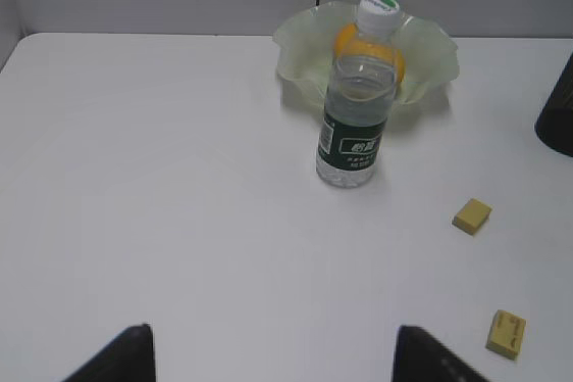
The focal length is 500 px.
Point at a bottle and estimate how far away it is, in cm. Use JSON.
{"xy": [361, 89], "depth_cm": 42.2}
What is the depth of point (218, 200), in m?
0.48
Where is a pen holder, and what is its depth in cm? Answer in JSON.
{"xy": [561, 127], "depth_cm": 53.5}
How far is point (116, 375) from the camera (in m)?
0.09
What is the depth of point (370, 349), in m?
0.38
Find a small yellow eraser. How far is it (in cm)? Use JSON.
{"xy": [507, 332], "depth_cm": 38.4}
